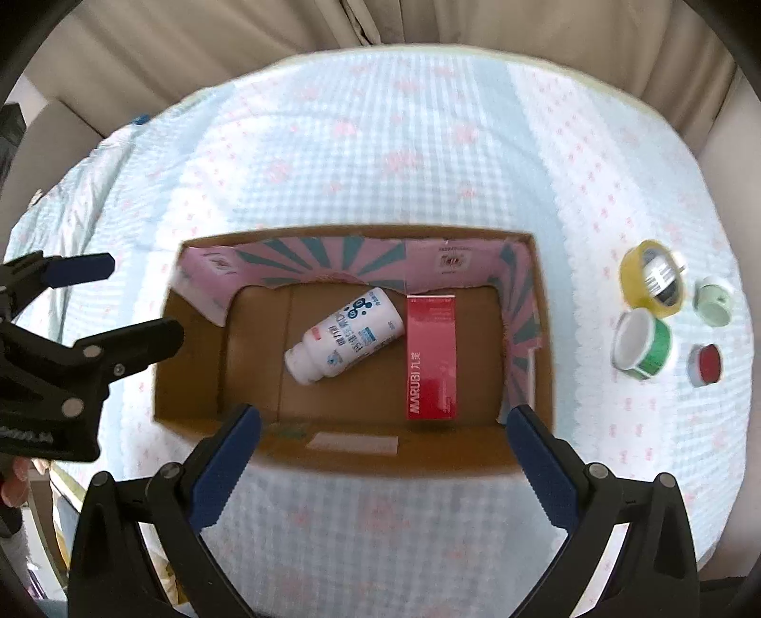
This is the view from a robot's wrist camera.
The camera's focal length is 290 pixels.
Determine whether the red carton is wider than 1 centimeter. yep
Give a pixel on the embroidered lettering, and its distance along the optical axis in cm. This photo doesn't show any embroidered lettering.
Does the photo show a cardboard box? yep
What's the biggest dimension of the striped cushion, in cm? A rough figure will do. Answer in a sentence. I can't spot any striped cushion.
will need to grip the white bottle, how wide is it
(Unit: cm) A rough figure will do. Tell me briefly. Around 4 centimeters across.
